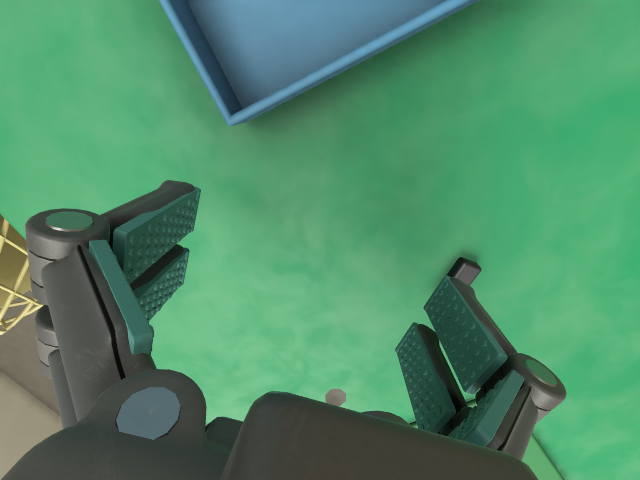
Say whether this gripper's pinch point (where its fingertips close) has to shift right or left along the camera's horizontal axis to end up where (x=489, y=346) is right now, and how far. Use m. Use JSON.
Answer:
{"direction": "right", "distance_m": 0.061}

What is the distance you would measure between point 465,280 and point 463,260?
1.4 cm

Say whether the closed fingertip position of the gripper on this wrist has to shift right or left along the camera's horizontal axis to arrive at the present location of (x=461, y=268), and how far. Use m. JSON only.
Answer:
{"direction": "right", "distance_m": 0.093}

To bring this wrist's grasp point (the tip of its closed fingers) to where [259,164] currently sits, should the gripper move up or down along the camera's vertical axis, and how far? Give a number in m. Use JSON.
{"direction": "up", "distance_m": 0.062}

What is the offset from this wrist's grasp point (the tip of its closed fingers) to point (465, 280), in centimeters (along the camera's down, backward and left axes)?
(0.8, -4.8, -9.8)

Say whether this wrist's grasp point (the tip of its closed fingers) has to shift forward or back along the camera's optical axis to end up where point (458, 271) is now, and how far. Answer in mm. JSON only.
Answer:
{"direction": "forward", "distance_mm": 46}

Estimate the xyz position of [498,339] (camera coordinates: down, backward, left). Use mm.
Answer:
(34, -98, -61)

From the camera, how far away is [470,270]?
180 mm

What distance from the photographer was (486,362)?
0.094 metres

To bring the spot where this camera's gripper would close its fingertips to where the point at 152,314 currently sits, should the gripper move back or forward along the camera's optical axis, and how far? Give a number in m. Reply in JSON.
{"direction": "back", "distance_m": 0.021}

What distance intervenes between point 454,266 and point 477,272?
14mm

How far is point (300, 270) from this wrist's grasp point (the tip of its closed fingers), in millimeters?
61

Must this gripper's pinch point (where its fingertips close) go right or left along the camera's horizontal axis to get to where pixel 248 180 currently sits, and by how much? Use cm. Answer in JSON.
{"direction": "left", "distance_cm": 3.8}

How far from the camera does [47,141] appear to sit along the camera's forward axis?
0.538 feet

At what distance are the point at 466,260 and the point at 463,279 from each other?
0.012 metres

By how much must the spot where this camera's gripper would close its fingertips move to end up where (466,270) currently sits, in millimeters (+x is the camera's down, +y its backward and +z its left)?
(1, -45, -97)

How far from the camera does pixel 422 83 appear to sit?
5.67 inches

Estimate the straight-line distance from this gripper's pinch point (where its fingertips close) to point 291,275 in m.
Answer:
0.065

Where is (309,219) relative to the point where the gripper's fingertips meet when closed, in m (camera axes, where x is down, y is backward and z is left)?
(-0.031, -0.044, 0.002)

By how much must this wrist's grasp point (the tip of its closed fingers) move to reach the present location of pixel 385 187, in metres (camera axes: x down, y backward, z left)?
(-0.049, -0.033, -0.043)
